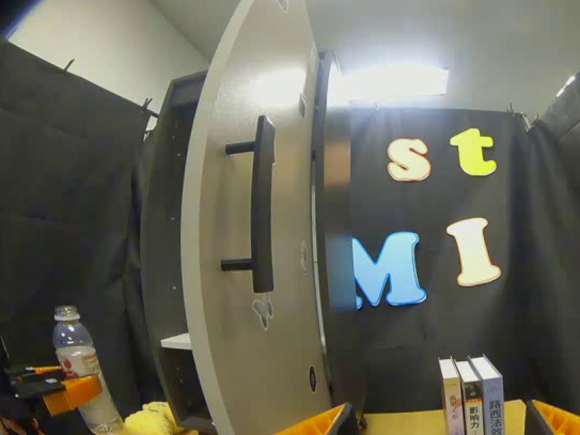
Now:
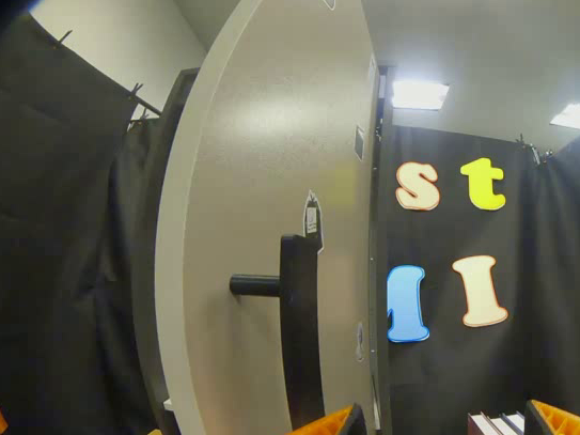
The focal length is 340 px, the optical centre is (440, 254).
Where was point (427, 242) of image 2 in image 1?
[421, 209]
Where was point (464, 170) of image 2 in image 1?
[453, 141]
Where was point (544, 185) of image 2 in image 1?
[533, 147]
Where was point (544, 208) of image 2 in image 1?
[534, 169]
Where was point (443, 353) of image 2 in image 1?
[439, 313]
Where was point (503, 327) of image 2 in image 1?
[497, 284]
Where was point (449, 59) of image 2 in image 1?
[443, 42]
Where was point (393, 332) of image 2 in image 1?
[391, 296]
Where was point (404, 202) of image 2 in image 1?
[396, 175]
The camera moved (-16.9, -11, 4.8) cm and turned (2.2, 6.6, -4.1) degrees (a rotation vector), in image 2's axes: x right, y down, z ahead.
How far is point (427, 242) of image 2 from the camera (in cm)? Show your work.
Match in image 1: (421, 209)
Lens distortion: too large to triangulate
Estimated depth ≈ 126.8 cm
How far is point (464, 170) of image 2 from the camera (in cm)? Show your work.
Match in image 1: (453, 141)
Lens distortion: too large to triangulate
Estimated depth ≈ 140.0 cm
